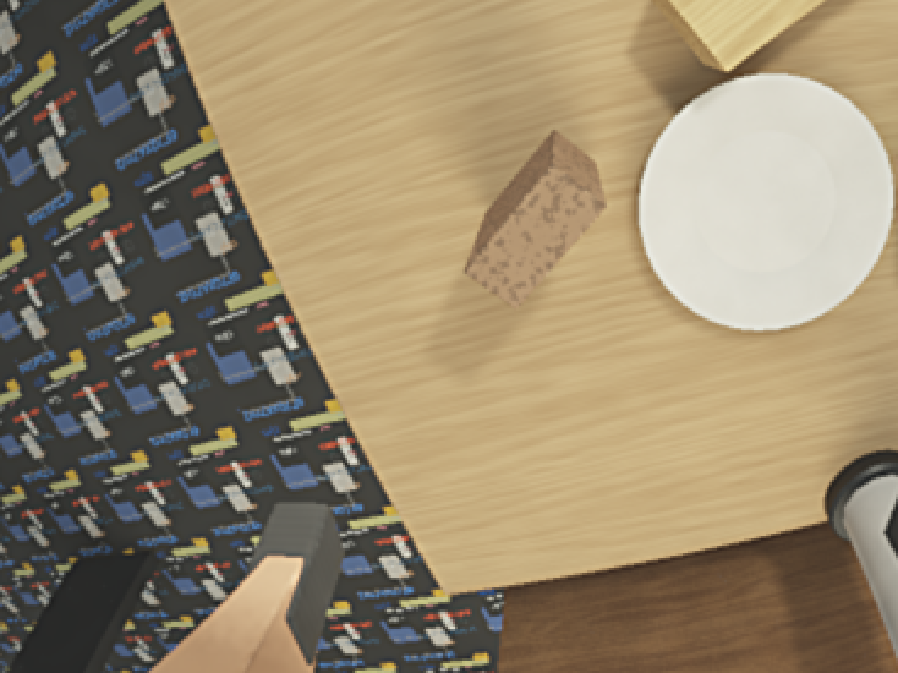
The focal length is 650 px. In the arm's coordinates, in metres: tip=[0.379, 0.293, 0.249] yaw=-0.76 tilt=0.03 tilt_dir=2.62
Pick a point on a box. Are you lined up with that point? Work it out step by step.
Box: pixel (537, 219)
Going straight down, the gripper lands at: (576, 132)
Error right in the picture ≈ -0.021 m
Error up in the picture ≈ -0.023 m
Picture right, in the arm's axes = (cos(yaw), sin(yaw)) = (cos(-0.76), sin(-0.76)) = (0.725, -0.689)
Picture up, in the arm's axes = (-sin(yaw), cos(yaw)) = (0.689, 0.725)
Move = error right · picture right + error up · picture up = -0.021 · (0.725, -0.689) + (-0.023) · (0.689, 0.725) = (-0.031, -0.002) m
Goal = tip + move = (0.379, 0.293) + (-0.031, -0.002) = (0.348, 0.291) m
Distance to move = √((-0.031)² + (-0.002)²) = 0.031 m
Lined up (within 0.02 m)? 0.031 ≥ 0.02, so no
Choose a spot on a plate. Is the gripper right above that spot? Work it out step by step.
Plate: pixel (767, 201)
Going straight down, the gripper lands at: (576, 132)
Error right in the picture ≈ 0.117 m
Error up in the picture ≈ -0.040 m
Picture right, in the arm's axes = (cos(yaw), sin(yaw)) = (cos(-0.76), sin(-0.76)) = (0.725, -0.689)
Picture up, in the arm's axes = (-sin(yaw), cos(yaw)) = (0.689, 0.725)
Move = error right · picture right + error up · picture up = 0.117 · (0.725, -0.689) + (-0.040) · (0.689, 0.725) = (0.057, -0.110) m
Goal = tip + move = (0.379, 0.293) + (0.057, -0.110) = (0.436, 0.183) m
Distance to move = √(0.057² + (-0.110)²) = 0.124 m
Lined up (within 0.02 m)? 0.124 ≥ 0.02, so no
